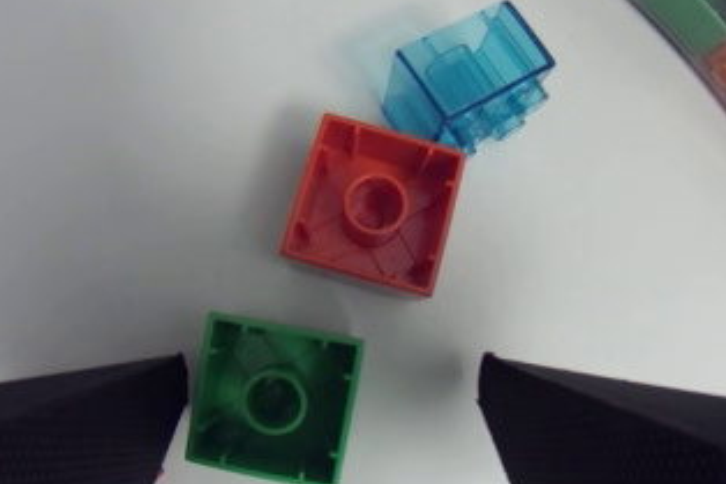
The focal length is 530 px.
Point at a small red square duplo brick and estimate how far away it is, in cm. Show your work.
Position in the image: (378, 186)
Endpoints: (355, 274), (396, 132)
Apparent size = sqrt((396 - 355)^2 + (274 - 132)^2) = 148 px
Physical size: about 3.2 cm
Depth = focal length * physical size / apparent size = 530 * 3.2 / 148 = 11.5 cm
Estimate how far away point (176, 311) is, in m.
0.12
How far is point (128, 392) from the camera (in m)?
0.08
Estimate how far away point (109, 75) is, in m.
0.14
